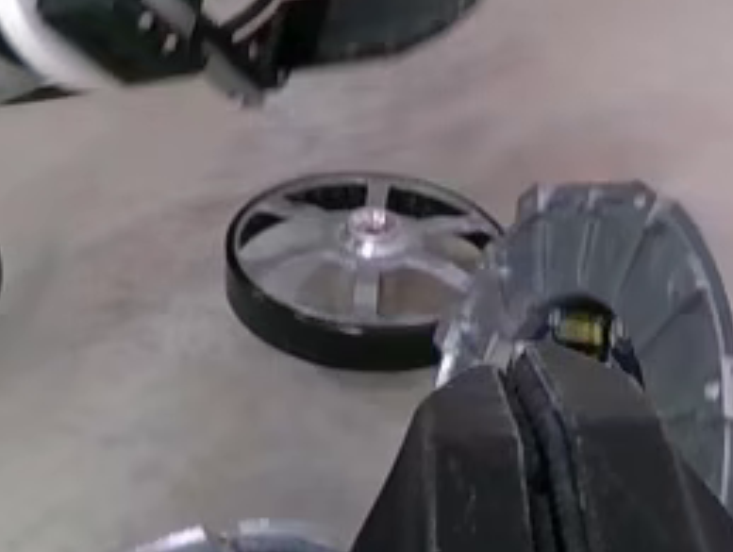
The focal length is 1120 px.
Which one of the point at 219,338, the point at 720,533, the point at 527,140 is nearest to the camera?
the point at 720,533

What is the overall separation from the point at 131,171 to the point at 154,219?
5.3 cm

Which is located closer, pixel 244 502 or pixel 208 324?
pixel 244 502

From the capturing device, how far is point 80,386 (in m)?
0.354

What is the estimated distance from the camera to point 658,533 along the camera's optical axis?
0.219 feet

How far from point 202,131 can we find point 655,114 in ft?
0.648

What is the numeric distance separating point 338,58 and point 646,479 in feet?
0.863

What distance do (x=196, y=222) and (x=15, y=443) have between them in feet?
0.382

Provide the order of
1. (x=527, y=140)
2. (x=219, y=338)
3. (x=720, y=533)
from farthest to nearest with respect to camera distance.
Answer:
(x=527, y=140)
(x=219, y=338)
(x=720, y=533)

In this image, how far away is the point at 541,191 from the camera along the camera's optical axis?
178 millimetres

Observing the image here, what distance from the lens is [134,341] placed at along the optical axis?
14.41 inches

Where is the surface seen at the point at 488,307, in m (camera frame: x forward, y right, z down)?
(0.194, 0.021, 0.005)

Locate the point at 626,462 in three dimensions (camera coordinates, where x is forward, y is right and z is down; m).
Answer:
(0.072, 0.017, 0.012)

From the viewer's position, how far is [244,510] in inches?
11.37

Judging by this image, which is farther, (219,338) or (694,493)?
(219,338)

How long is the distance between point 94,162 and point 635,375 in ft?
1.251

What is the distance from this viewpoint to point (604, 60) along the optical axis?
0.457 meters

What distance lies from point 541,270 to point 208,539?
98 mm

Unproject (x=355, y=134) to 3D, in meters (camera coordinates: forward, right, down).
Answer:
(0.458, -0.005, -0.057)

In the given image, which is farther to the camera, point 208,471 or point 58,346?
point 58,346

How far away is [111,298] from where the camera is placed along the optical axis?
39.1cm

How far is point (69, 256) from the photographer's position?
1.399 feet

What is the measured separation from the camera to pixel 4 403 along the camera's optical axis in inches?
14.06
